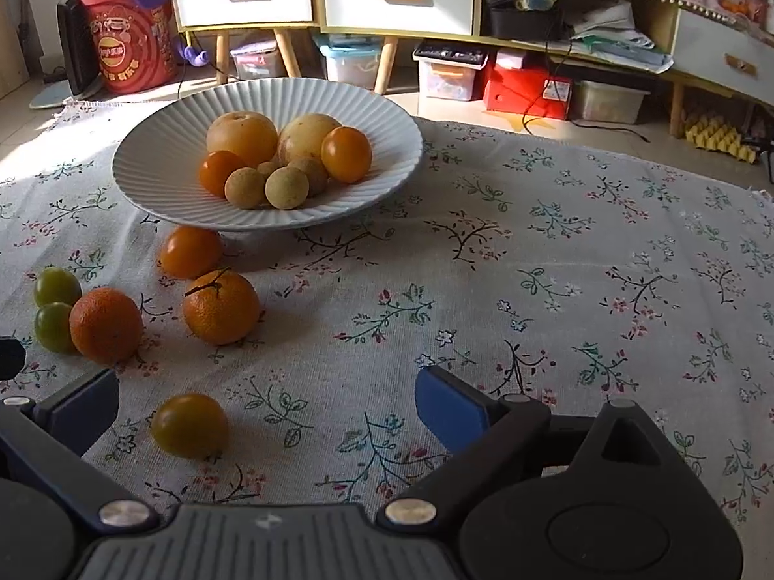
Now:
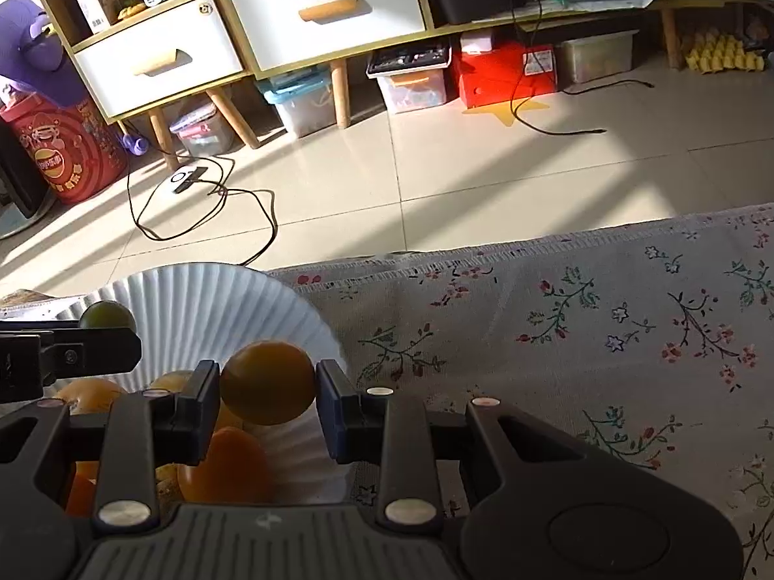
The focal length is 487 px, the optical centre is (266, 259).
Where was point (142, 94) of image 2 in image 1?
[217, 15]
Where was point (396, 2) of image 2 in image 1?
[455, 6]
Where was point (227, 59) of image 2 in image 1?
[302, 8]
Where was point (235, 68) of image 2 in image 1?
[306, 17]
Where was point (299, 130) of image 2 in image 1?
[341, 85]
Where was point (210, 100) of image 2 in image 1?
[274, 38]
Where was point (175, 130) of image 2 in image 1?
[234, 54]
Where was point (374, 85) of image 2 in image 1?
[415, 67]
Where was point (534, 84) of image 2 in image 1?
[547, 107]
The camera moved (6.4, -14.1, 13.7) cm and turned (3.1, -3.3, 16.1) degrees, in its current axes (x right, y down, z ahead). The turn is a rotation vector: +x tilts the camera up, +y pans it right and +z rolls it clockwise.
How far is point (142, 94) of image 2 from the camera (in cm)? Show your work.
Match in image 1: (217, 15)
Lens distortion: too large to triangulate
Depth ≈ 103.8 cm
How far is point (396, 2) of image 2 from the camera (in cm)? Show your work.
Match in image 1: (455, 6)
Lens distortion: too large to triangulate
Depth ≈ 82.6 cm
